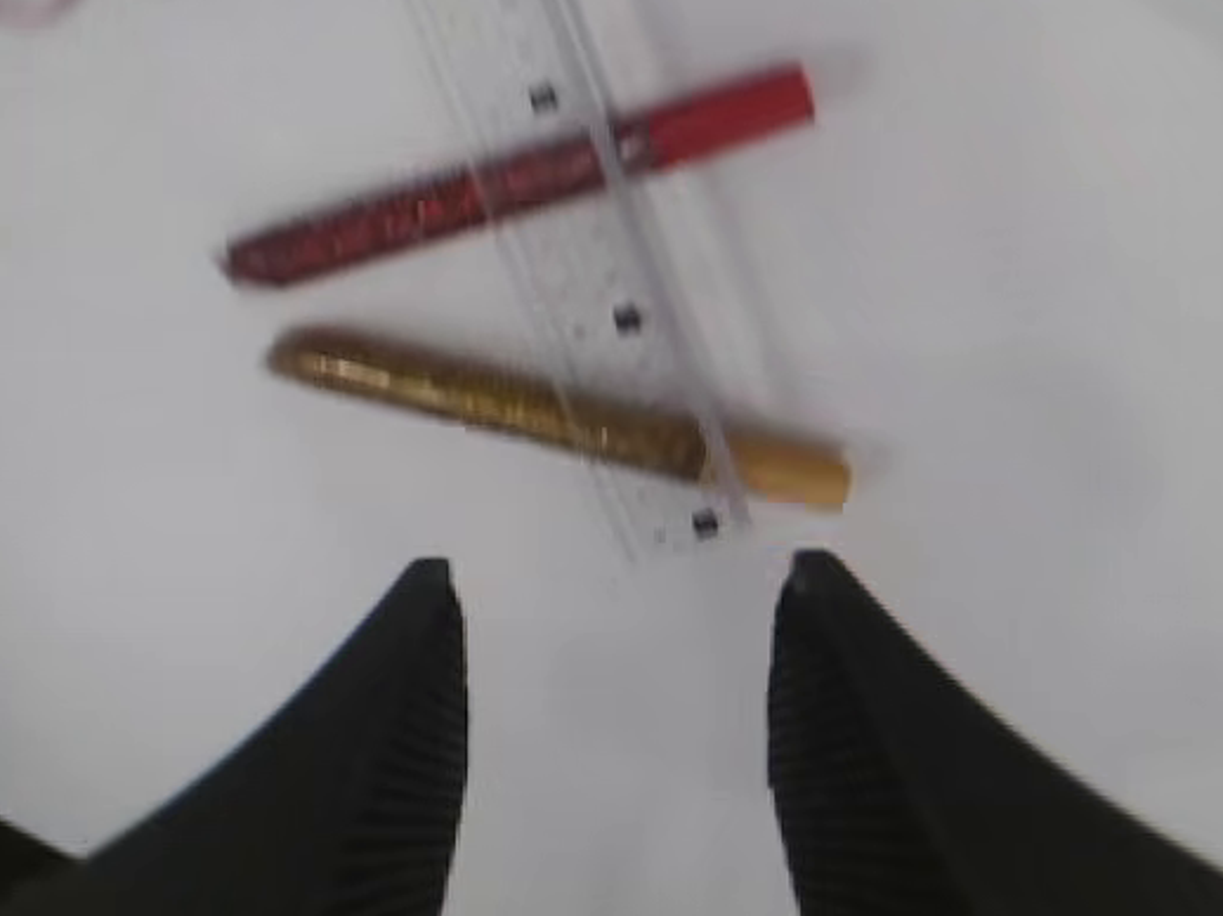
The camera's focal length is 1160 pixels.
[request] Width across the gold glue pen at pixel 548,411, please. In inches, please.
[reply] 0.5 inches
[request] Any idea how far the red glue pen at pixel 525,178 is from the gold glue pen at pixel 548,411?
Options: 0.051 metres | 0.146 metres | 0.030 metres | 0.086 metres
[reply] 0.051 metres
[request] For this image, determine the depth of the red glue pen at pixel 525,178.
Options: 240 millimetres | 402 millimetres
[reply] 240 millimetres
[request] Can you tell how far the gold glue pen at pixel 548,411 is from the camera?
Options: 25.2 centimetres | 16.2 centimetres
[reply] 25.2 centimetres
